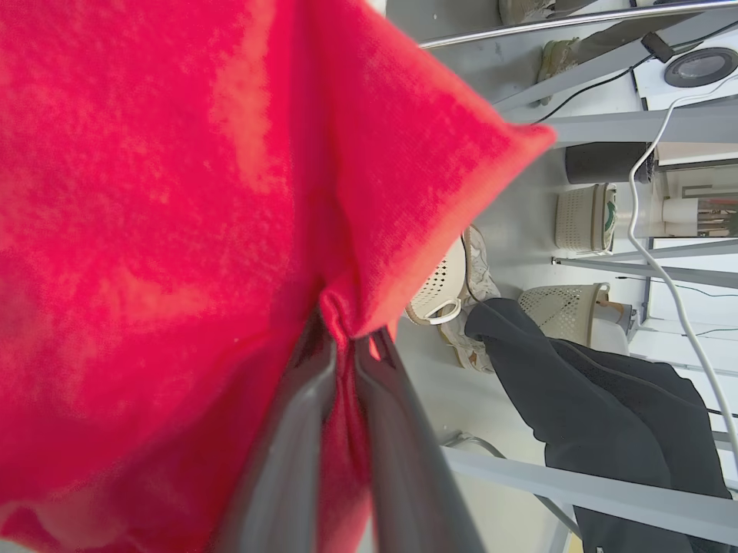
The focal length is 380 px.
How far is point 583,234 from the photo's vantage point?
5.099ft

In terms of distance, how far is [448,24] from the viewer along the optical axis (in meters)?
0.999

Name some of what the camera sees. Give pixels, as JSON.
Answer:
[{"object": "dark trouser leg", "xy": [609, 407]}]

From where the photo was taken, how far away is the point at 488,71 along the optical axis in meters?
1.181

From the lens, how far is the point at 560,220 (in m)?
1.618
